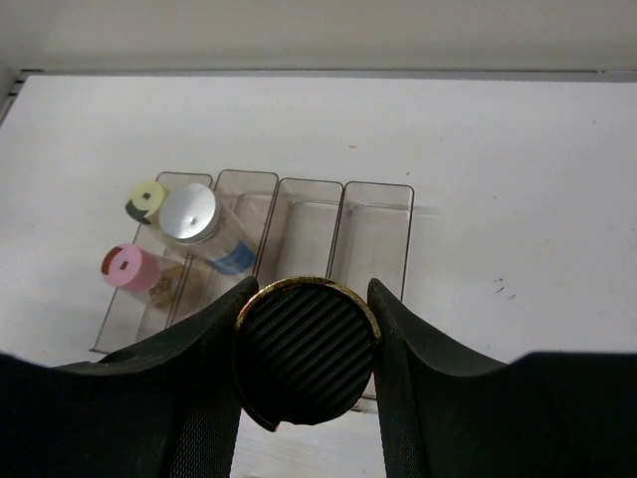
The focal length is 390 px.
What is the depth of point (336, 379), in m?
0.106
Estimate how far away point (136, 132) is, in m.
0.608
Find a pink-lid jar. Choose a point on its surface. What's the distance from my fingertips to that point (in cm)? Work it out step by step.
Where the fingertips would meet: at (311, 286), depth ≈ 14.9 cm
Pink-lid jar: at (151, 278), depth ≈ 40.5 cm
Ahead = object depth − fingertip depth = 40.5 − 14.9 = 25.6 cm
Right of the fingertips ≈ -17.7 cm
Down from the fingertips ≈ 2.5 cm
Straight-line distance = √(ahead² + right² + down²) = √(25.6² + (-17.7)² + 2.5²) = 31.2 cm
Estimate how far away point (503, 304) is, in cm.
42.8
